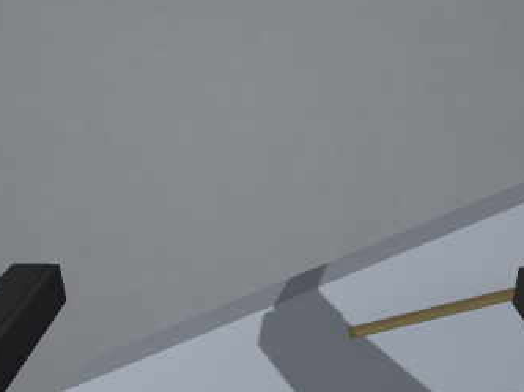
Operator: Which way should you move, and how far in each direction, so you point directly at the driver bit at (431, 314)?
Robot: Right 5 cm, then down 6 cm.
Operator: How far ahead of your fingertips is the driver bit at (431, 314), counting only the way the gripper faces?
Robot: ~6 cm.
